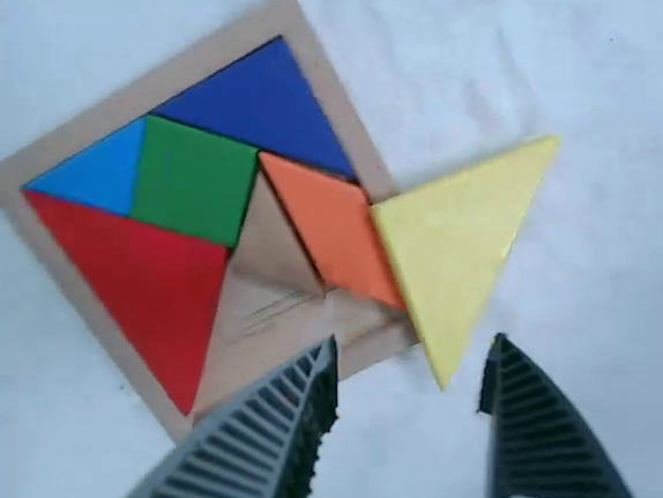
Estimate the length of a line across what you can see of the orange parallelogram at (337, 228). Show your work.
Actual size ~ 2.6 cm
Opposite edges: (303, 247), (370, 211)
Apparent size = sqrt((370 - 303)**2 + (247 - 211)**2) = 76 px
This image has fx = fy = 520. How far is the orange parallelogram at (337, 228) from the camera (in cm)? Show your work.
Depth = focal length * actual size / apparent size = 520 * 2.6 / 76 = 17.8 cm
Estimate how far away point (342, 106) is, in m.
0.17
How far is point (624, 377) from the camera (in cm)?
19.7
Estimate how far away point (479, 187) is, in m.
0.17
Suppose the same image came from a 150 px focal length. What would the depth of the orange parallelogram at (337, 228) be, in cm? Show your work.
Depth = focal length * actual size / apparent size = 150 * 2.6 / 76 = 5.1 cm
